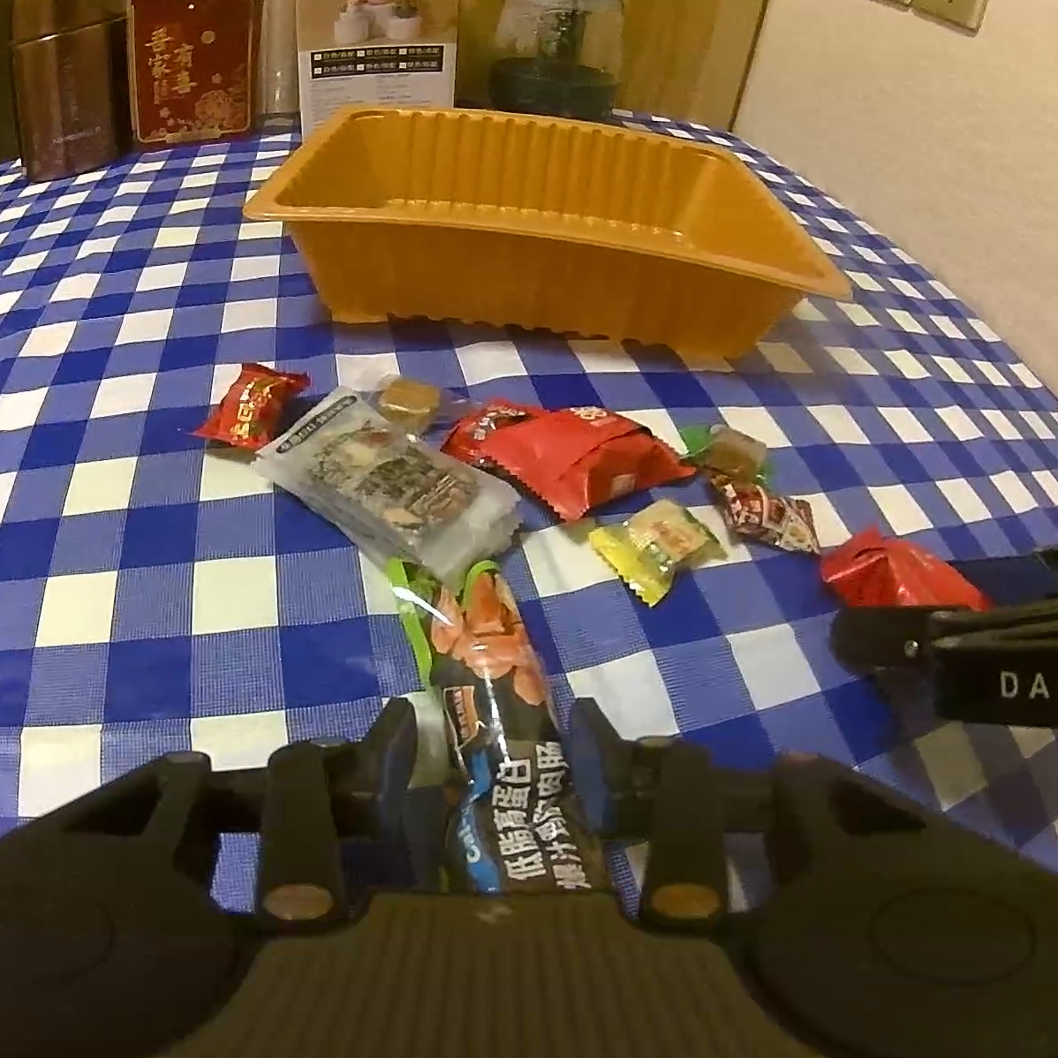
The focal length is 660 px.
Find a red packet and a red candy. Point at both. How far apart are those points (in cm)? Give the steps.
Red packet: at (189, 44), depth ≈ 38.4 cm
Red candy: at (577, 458), depth ≈ 21.9 cm
Difference in the image plane ≈ 48.6 cm
Depth difference = 38.4 − 21.9 = 16.5 cm
Distance = √(difference in the image plane² + depth difference²) = √(48.6² + 16.5²) = 51.3 cm
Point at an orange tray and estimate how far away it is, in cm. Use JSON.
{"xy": [606, 239], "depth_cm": 24.2}
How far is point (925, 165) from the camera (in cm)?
43.7
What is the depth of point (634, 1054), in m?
0.040
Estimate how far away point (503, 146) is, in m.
0.377
